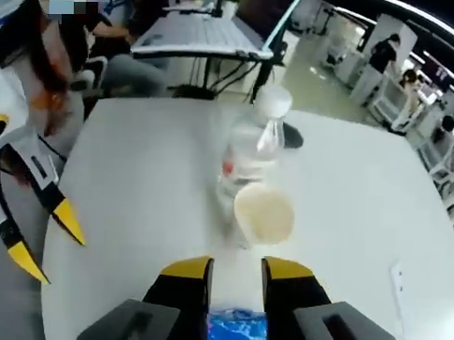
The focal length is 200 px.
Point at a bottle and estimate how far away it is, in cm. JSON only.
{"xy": [255, 145], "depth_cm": 18.8}
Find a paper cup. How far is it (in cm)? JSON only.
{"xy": [263, 210], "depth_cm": 20.4}
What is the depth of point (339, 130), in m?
0.510
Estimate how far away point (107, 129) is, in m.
0.325
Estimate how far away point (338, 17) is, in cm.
311.2
